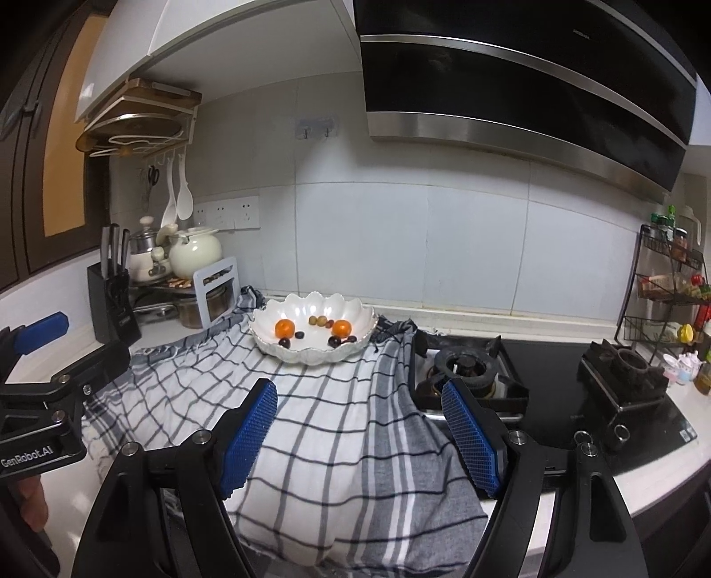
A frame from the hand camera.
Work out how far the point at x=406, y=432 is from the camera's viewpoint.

From where the picture was taken, the point at x=406, y=432 is about 36.3 cm away.

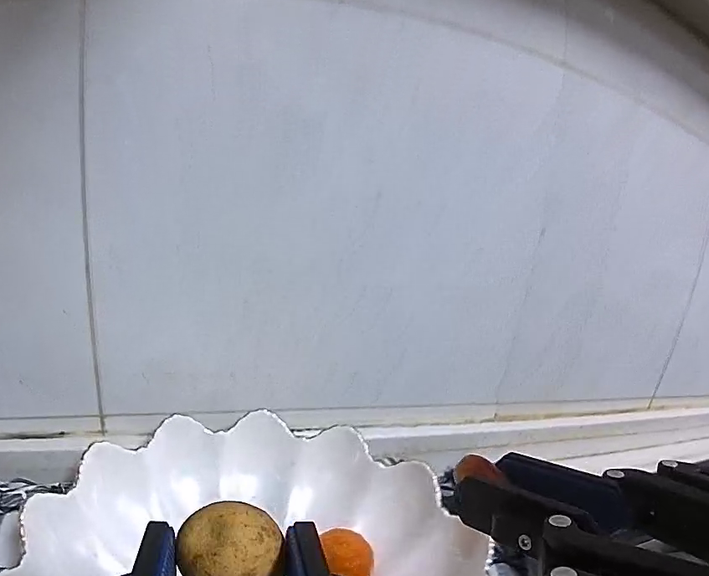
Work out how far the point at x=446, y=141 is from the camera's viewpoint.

From where the picture was taken, the point at x=446, y=141 is about 35.5 cm away.

